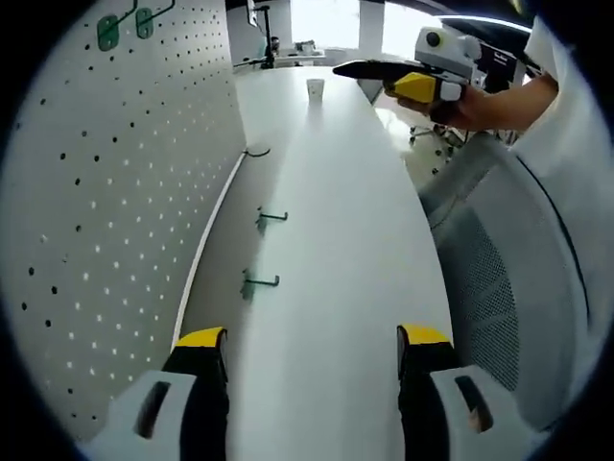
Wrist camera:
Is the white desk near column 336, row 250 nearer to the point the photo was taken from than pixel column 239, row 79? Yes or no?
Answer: Yes.
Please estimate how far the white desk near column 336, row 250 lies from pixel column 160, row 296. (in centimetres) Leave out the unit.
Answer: 23.1
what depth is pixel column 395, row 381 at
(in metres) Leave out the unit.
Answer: 0.168
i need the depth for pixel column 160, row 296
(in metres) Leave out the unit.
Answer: 0.176
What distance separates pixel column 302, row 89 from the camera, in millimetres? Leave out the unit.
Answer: 751
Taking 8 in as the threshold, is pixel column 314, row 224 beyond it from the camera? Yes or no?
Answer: Yes.
